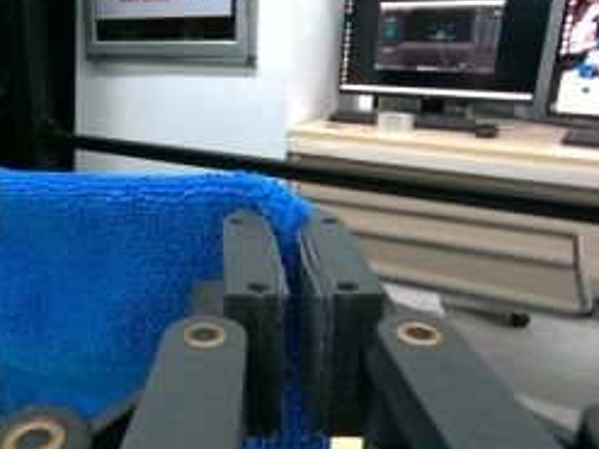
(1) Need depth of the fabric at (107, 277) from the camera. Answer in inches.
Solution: The fabric at (107, 277) sits about 5.7 inches away.
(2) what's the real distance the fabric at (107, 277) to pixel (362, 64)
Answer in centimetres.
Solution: approx 179.9 centimetres
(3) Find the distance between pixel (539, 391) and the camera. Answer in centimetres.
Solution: I'd estimate 166.8 centimetres.
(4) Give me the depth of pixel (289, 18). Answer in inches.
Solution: Somewhere near 56.2 inches.
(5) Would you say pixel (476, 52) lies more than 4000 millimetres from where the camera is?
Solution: No.
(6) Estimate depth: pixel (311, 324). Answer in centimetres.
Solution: About 8.5 centimetres from the camera.
